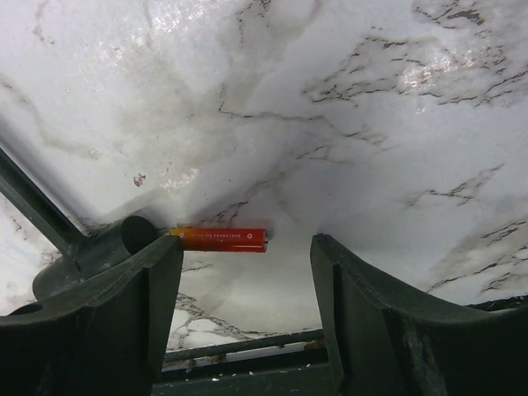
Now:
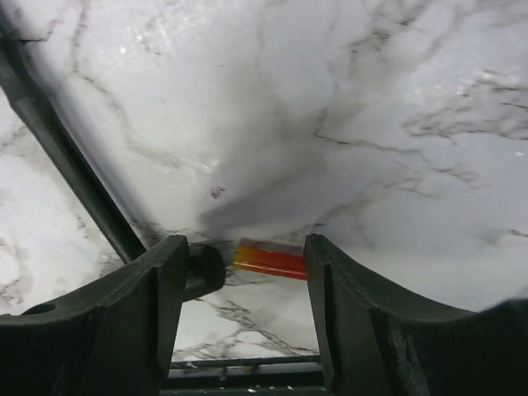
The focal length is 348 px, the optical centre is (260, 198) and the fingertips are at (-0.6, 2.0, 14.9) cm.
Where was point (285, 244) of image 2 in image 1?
[214, 227]
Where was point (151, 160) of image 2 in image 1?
[69, 153]
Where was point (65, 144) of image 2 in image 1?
out of view
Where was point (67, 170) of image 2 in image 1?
out of view
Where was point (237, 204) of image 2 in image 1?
[160, 190]
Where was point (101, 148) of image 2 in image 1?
[21, 145]
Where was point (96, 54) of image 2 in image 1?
out of view
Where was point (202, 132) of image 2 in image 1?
[111, 119]
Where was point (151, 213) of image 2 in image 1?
[81, 208]
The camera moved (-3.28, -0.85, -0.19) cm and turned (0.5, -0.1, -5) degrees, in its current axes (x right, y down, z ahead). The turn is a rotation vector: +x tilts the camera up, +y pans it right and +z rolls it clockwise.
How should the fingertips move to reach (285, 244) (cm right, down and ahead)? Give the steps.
Match in image 1: (214, 227)
Lens distortion: small
Corrected for the turn = (214, 227) rotated by (-0.5, 0.1, 5) degrees = (212, 226)
Shift in x = 212 - 285 = -73 px
Pixels from centre = 212 - 260 = -48 px
Depth = (focal length × move right - pixels from centre × move ahead) / shift = (348 × (-3.28) - (-48) × (-0.19)) / (-73) = (-1141.44 - 9.12) / (-73) = -1150.56 / (-73) = 15.8 cm
Right of the camera = (x - centre x) × depth / focal length = (285 - 260) × 15.8 / 348 = 1.1 cm
Down from the camera = (y - centre y) × depth / focal length = (244 - 198) × 15.8 / 348 = 2.1 cm
Offset = (right, down, depth) - fingertips = (1.1, 2.1, 15.8) - (-0.6, 2.0, 14.9) = (1.7, 0.1, 0.9) cm
Between the fingers? yes
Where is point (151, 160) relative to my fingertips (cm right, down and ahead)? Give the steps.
Match in image 1: (69, 153)
Lens distortion: small
Corrected for the turn = (69, 153) rotated by (-0.5, 0.1, 5) degrees = (75, 140)
Shift in x = 75 - 151 = -76 px
Pixels from centre = 75 - 260 = -185 px
Depth = (focal length × move right - pixels from centre × move ahead) / shift = (348 × (-3.28) - (-185) × (-0.19)) / (-76) = (-1141.44 - 35.15) / (-76) = -1176.59 / (-76) = 15.5 cm
Right of the camera = (x - centre x) × depth / focal length = (151 - 260) × 15.5 / 348 = -4.9 cm
Down from the camera = (y - centre y) × depth / focal length = (160 - 198) × 15.5 / 348 = -1.7 cm
Offset = (right, down, depth) - fingertips = (-4.9, -1.7, 15.5) - (-0.6, 2.0, 14.9) = (-4.3, -3.7, 0.6) cm
Between the fingers? no
